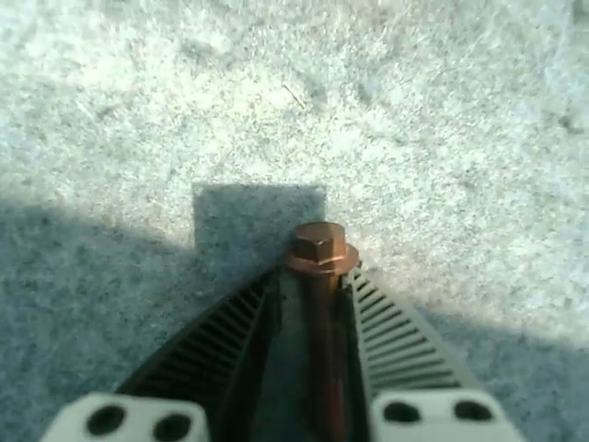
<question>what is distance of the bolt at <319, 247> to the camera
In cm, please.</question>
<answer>I'd say 11 cm.</answer>
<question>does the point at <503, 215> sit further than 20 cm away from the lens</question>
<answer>No.</answer>
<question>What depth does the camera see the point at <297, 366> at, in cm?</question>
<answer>Approximately 13 cm.</answer>
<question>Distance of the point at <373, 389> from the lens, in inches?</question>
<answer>I'd say 3 in.</answer>
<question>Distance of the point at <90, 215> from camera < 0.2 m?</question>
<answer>Yes.</answer>
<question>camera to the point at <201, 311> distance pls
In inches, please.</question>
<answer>Maybe 5 in.</answer>
